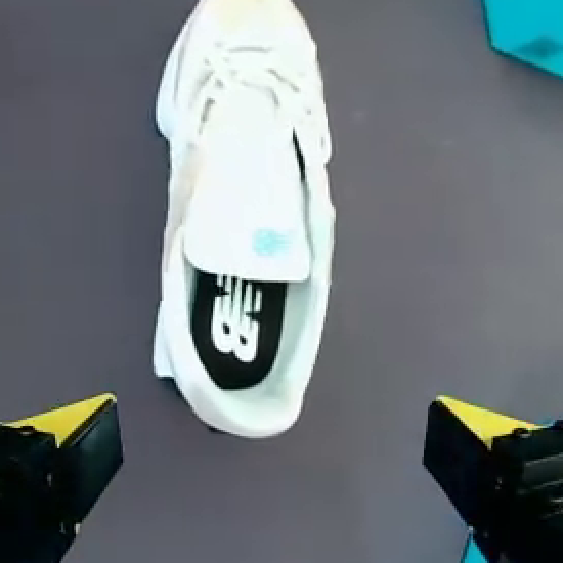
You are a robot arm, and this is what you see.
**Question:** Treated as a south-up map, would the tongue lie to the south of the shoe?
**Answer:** No

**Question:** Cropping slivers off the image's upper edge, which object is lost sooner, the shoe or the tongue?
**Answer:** The shoe

